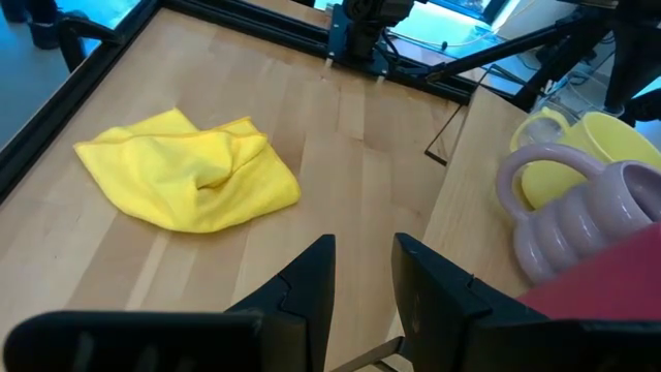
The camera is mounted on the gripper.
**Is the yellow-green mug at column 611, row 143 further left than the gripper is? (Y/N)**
N

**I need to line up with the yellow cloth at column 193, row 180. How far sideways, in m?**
left by 0.156

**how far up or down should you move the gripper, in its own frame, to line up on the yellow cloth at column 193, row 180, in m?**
down by 0.054

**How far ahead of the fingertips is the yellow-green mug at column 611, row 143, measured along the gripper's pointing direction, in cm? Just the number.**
22.7

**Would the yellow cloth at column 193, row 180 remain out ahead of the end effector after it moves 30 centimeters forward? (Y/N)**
N

